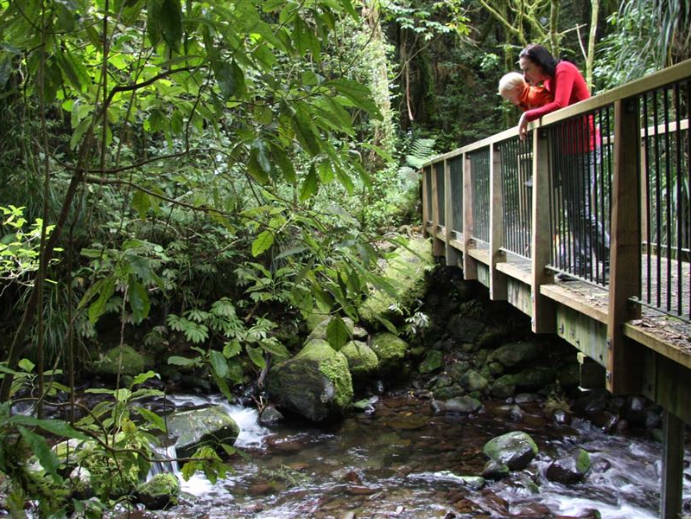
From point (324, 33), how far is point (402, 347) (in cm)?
747

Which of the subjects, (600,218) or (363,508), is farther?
(363,508)

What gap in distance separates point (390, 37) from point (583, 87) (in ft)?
47.9

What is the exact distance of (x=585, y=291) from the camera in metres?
4.07

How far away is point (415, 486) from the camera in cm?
578

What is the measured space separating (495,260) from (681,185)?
3.30 metres

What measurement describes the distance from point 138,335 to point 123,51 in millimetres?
7738

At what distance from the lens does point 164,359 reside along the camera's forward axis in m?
8.89

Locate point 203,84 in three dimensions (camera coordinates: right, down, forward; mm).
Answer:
(-453, -558, 1908)

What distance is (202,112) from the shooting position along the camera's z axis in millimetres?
1938

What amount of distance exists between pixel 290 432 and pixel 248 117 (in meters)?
5.73

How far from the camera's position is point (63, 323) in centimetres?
798

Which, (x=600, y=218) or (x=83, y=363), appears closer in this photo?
(x=600, y=218)

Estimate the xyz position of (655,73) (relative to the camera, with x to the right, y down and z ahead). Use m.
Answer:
(1.41, -0.85, 2.84)

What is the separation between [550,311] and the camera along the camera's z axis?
467 cm

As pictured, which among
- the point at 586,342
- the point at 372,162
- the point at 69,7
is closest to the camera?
the point at 69,7

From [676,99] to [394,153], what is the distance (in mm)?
10391

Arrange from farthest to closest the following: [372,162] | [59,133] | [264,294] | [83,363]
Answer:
[372,162] > [59,133] > [83,363] > [264,294]

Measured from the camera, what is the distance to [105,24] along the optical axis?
1479 millimetres

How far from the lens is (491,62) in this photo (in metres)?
15.8

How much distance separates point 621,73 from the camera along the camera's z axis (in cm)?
842

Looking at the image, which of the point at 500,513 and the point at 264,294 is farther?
the point at 500,513

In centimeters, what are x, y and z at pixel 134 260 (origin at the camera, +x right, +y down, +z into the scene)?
(-53, 0, 148)
